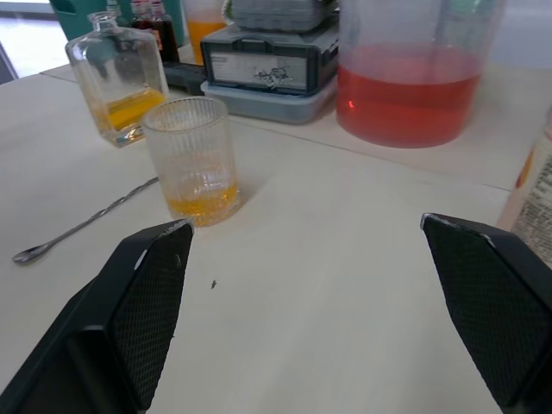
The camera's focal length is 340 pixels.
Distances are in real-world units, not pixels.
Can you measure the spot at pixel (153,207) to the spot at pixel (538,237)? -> roughly 30.4 cm
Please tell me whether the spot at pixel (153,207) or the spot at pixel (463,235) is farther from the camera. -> the spot at pixel (153,207)
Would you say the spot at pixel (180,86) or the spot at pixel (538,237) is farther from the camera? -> the spot at pixel (180,86)
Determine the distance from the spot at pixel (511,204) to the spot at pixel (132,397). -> roughly 24.7 cm
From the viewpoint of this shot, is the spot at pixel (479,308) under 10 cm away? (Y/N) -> Y
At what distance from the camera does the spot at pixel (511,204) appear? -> roughly 22.3 cm
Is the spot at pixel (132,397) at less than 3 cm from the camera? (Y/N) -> N
